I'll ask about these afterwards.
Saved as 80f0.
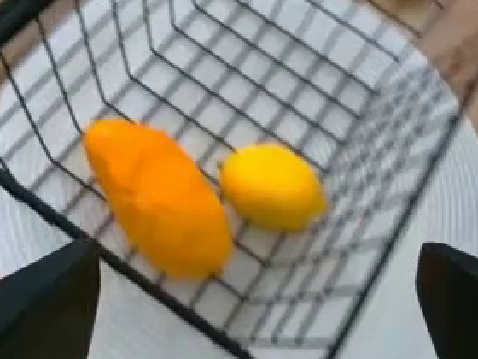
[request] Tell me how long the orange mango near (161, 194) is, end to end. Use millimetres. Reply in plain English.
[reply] My estimate is 116 mm.
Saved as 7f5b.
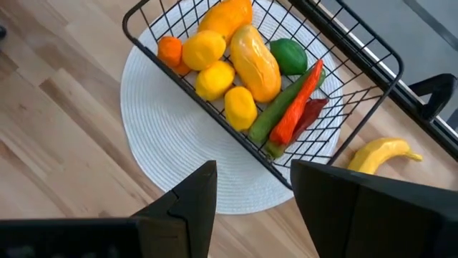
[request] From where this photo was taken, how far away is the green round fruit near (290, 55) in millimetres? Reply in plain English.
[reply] Its depth is about 360 mm.
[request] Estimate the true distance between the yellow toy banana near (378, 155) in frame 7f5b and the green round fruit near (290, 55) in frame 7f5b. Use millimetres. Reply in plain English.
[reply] Roughly 212 mm in a straight line.
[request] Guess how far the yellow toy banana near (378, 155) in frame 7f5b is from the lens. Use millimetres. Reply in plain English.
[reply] 369 mm or so.
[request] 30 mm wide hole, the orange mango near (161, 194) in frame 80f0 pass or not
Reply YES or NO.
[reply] NO
